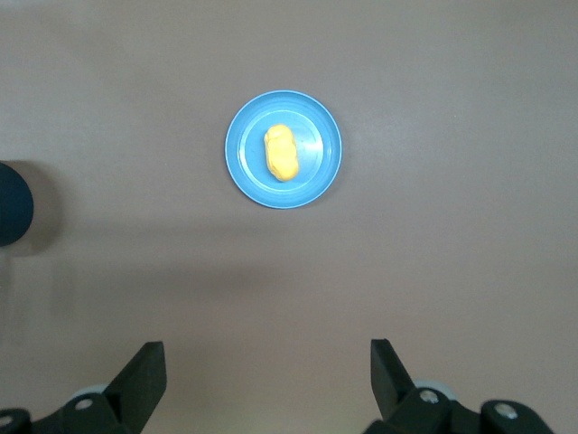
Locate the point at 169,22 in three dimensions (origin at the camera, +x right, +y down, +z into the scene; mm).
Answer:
(-207, -334, 589)

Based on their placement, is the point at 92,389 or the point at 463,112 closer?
the point at 463,112

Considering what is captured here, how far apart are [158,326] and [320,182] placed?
404mm

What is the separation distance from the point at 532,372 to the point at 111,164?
2.850 feet

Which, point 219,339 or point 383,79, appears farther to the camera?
point 219,339

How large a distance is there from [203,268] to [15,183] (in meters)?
0.346

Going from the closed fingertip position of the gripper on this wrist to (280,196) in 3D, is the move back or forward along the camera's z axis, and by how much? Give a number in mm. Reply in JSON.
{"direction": "forward", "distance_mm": 445}

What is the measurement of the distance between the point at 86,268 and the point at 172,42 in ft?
1.433

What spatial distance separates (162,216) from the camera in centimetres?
63.0

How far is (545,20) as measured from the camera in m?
0.578

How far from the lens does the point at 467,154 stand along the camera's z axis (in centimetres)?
60.7

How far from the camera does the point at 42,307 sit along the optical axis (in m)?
0.655

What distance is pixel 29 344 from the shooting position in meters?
0.664

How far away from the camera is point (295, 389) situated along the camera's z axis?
26.18 inches

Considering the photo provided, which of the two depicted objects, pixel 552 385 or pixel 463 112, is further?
pixel 552 385

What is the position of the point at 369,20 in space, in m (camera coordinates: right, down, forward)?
(0.132, -0.333, 0.584)

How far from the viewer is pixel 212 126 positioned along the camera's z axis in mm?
610

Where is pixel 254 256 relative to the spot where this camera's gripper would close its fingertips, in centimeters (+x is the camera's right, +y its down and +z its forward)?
(-5.6, 0.9, 47.2)

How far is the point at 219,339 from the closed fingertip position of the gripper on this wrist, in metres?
0.534

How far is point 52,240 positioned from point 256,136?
42.4 centimetres

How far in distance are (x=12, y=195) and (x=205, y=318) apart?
1.258 feet

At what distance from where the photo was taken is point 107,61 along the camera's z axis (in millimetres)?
599

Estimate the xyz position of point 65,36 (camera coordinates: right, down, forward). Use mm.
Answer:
(-388, -313, 595)

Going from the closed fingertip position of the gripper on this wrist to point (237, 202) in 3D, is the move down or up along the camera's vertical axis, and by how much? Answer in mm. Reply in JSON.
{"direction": "up", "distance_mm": 89}

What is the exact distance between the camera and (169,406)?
2.209ft
